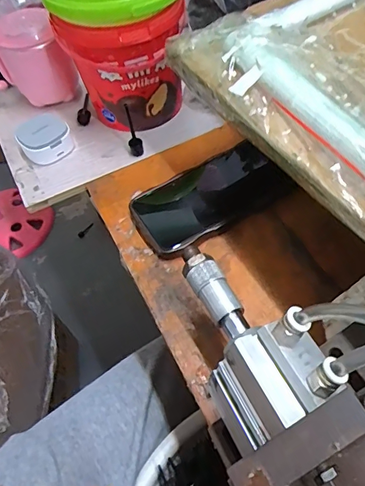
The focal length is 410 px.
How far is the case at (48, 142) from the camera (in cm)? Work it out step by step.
Edge pixels: (22, 151), (69, 126)
True size ≈ 5.9 cm
Apparent size = √((69 - 22)² + (151 - 126)²) = 53 px
Depth = focal length · true size / apparent size = 410 · 5.9 / 53 = 45.6 cm
